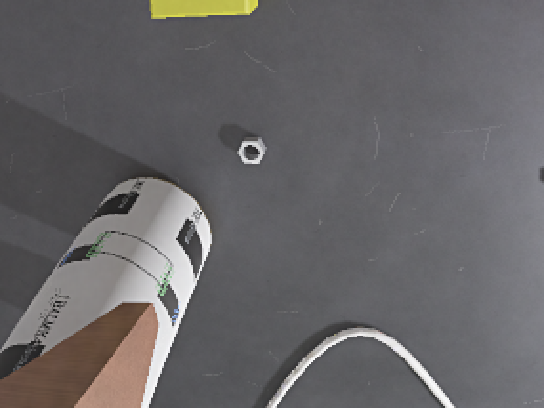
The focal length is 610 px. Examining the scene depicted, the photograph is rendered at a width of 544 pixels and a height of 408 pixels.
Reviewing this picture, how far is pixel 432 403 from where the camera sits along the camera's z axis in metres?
0.312

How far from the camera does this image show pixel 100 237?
221mm

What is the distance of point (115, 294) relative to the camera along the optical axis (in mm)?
198

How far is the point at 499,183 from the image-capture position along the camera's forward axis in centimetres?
24.0

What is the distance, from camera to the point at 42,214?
287 millimetres

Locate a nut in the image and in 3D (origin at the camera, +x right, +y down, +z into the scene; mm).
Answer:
(252, 157), at (-8, -19, 250)

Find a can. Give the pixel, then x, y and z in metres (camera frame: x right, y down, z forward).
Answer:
[115,267], at (-0.055, 0.022, 0.207)
